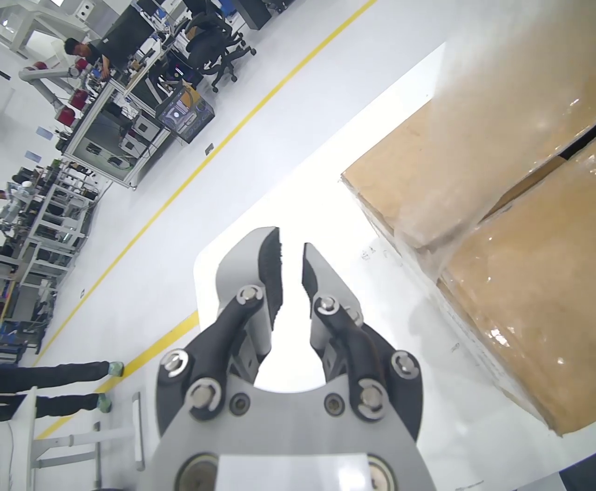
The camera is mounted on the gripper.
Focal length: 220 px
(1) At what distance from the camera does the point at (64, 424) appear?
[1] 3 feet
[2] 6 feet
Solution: 2
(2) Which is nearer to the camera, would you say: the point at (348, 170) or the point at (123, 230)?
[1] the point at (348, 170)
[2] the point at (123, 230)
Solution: 1
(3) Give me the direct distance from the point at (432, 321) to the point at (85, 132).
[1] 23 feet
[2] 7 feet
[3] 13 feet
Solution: 3
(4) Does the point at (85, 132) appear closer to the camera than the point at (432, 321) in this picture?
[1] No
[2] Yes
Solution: 1
